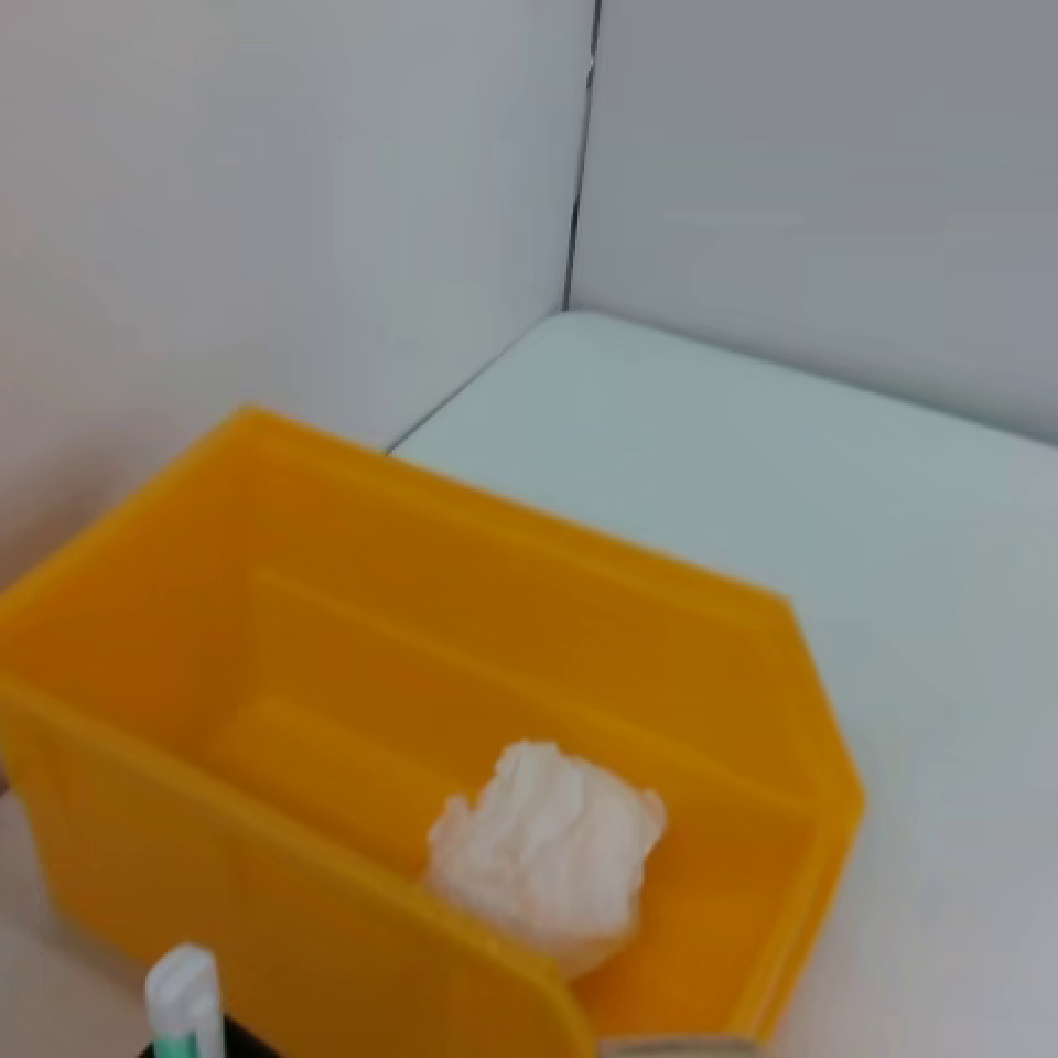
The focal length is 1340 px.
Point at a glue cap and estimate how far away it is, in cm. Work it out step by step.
Position in the image: (184, 995)
Edges: (146, 1004), (218, 999)
Apparent span = √((218 - 146)² + (1004 - 999)²) = 72 px
Actual span ≈ 1.4 cm
Depth = focal length · actual span / apparent span = 1340 · 1.4 / 72 = 26.1 cm
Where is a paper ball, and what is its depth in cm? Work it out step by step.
Position in the image: (547, 854)
Edges: (472, 798), (638, 901)
Apparent span = √((638 - 472)² + (901 - 798)²) = 195 px
Actual span ≈ 5.4 cm
Depth = focal length · actual span / apparent span = 1340 · 5.4 / 195 = 37.1 cm
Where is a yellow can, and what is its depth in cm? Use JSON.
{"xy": [336, 660], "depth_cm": 45.5}
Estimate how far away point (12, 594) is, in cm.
36.8
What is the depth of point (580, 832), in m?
0.37
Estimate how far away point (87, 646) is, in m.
0.39
